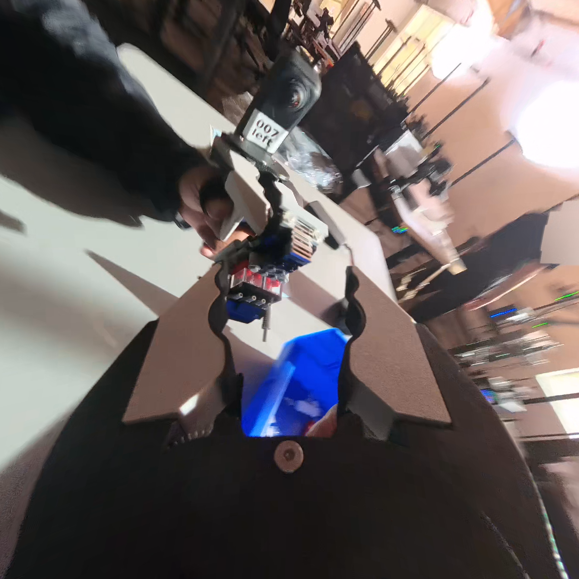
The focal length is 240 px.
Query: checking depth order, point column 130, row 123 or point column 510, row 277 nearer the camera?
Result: Point column 130, row 123.
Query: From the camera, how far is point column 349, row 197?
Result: 10.9 ft.
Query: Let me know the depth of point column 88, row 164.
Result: 0.9 ft.
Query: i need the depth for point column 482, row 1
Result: 13.3 ft.
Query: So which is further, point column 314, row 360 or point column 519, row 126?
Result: Point column 519, row 126.
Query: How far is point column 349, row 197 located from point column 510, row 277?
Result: 7.1 ft.
